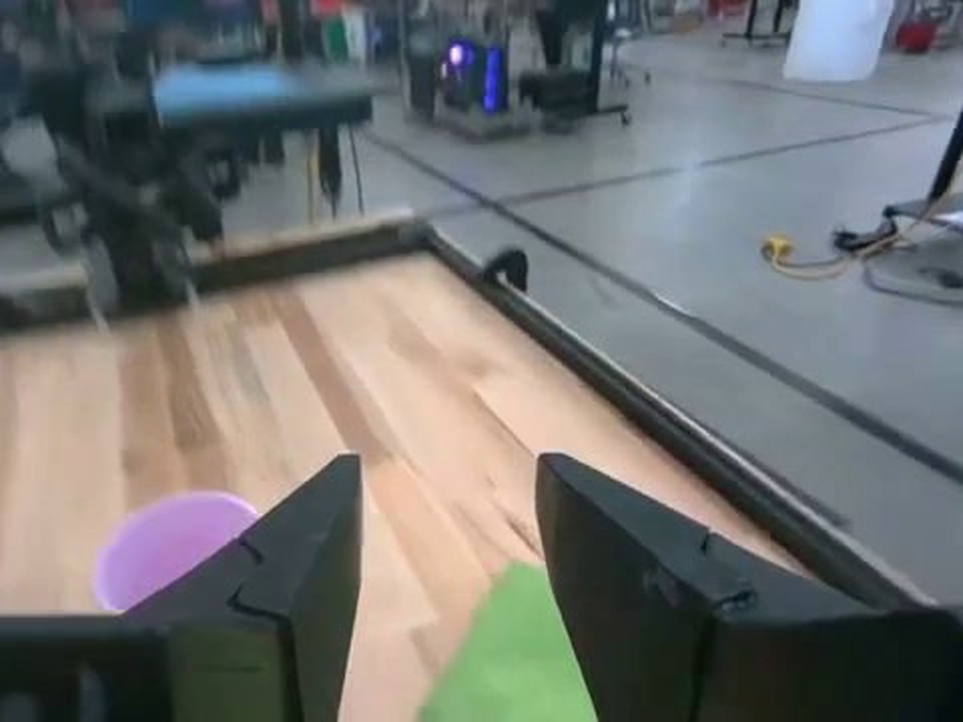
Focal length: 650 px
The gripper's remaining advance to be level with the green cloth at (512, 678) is 14.2 cm.
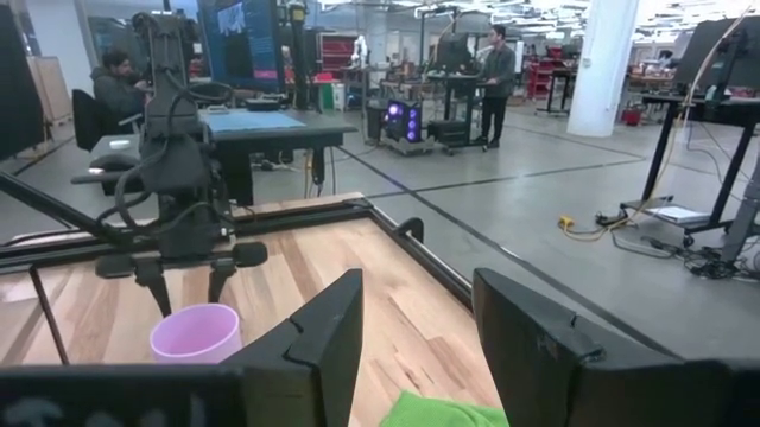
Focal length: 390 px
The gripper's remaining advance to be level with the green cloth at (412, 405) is 18.0 cm.
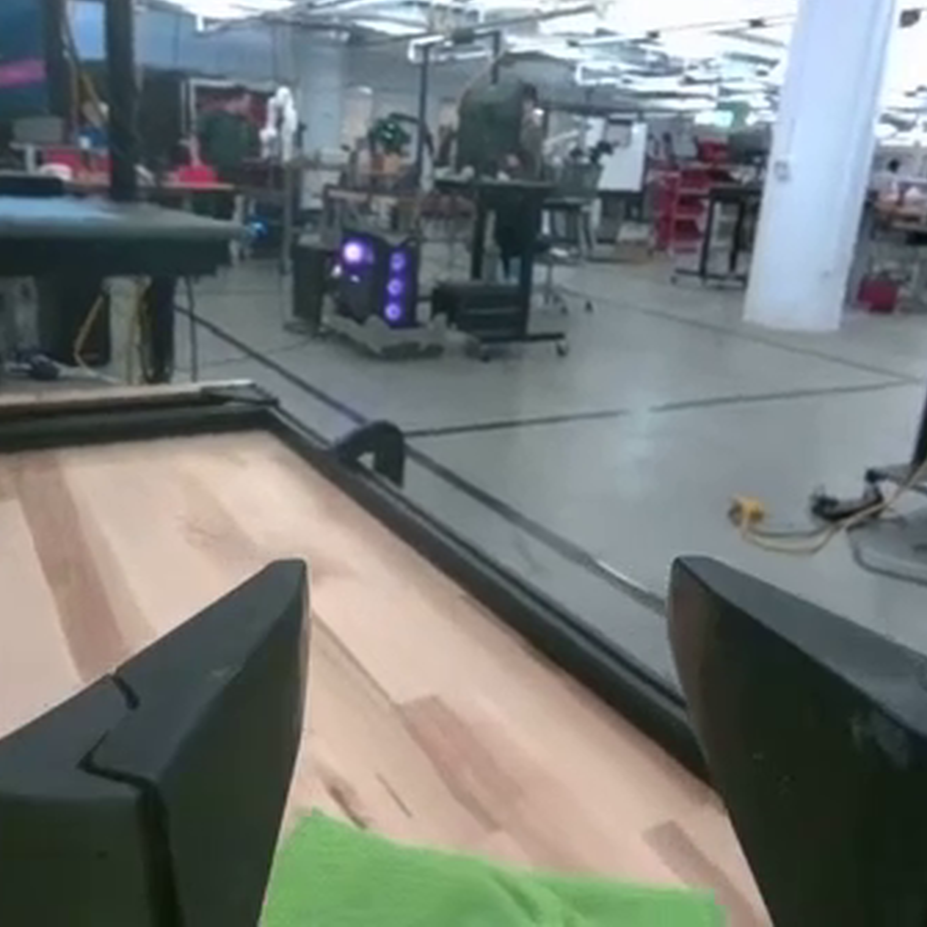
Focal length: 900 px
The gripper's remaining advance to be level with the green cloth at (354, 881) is 9.7 cm.
